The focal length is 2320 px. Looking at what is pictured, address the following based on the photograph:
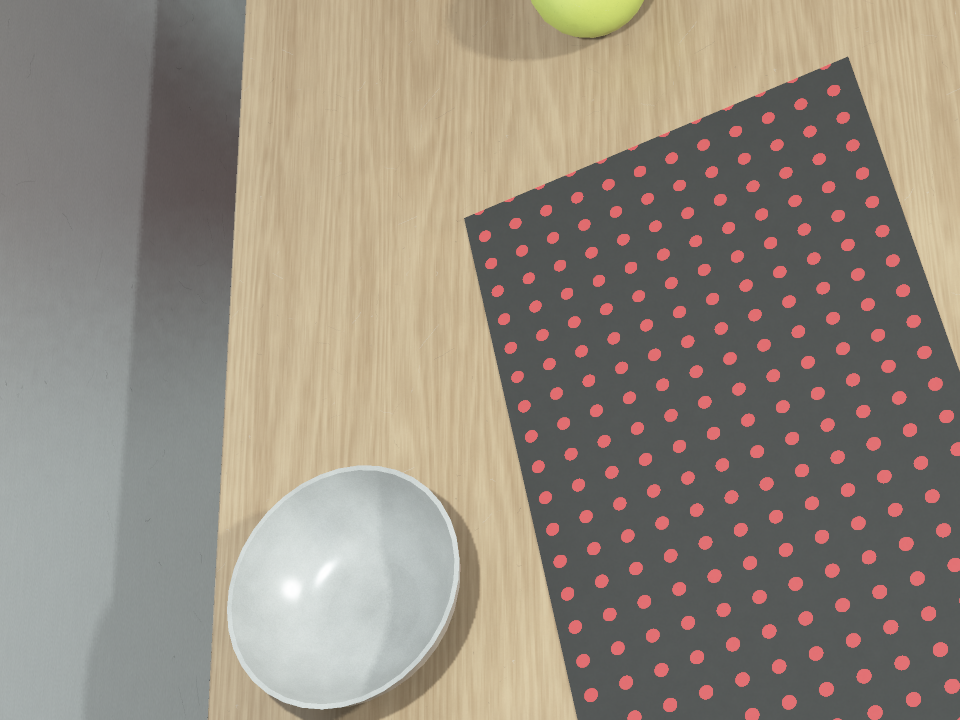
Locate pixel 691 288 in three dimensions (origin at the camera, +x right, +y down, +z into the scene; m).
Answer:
(0.125, -0.042, 1.372)

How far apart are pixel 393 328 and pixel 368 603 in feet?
0.606

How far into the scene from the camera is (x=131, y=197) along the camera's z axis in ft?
5.558

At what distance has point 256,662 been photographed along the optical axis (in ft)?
4.385

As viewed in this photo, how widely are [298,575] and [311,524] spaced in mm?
31

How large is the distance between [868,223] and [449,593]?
1.059 feet

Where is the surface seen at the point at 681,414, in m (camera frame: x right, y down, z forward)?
(0.116, 0.031, 1.337)

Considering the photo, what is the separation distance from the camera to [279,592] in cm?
137.3

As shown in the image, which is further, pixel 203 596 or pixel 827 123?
pixel 203 596

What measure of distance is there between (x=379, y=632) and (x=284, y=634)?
0.189 feet

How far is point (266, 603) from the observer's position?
136.7 centimetres

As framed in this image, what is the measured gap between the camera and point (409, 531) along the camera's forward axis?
1363 millimetres

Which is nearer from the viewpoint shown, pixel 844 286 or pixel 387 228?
pixel 844 286

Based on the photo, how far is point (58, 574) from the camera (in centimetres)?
150.3

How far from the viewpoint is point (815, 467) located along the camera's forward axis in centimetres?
128.7

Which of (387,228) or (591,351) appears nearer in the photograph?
(591,351)

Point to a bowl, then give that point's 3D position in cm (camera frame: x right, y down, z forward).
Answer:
[344,588], at (-8.0, 13.5, 137.5)

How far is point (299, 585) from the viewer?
1378 mm
